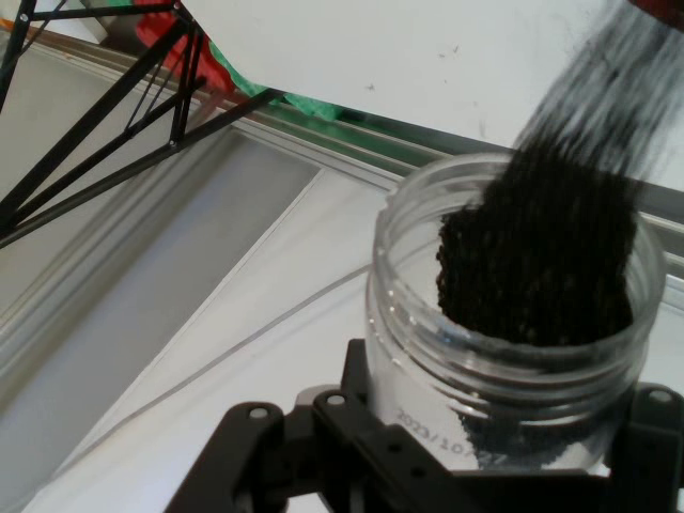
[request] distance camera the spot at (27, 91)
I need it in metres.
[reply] ~1.962 metres
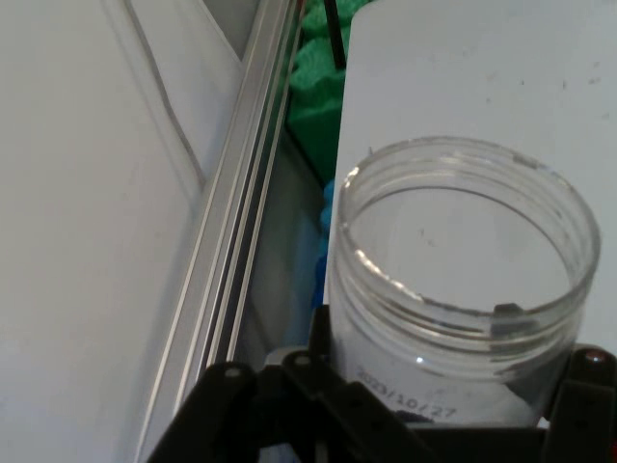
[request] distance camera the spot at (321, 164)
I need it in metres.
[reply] ~0.962 metres
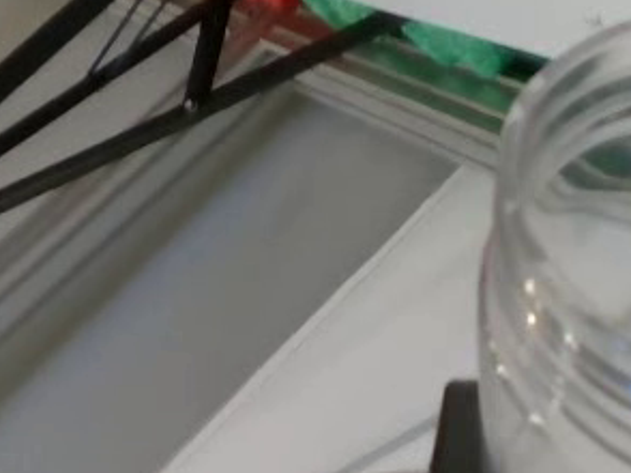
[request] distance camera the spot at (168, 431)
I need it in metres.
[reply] ~1.011 metres
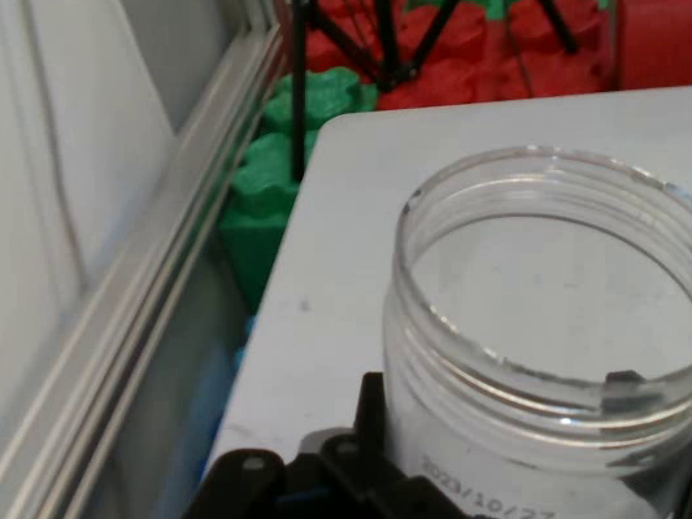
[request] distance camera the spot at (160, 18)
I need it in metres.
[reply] ~0.950 metres
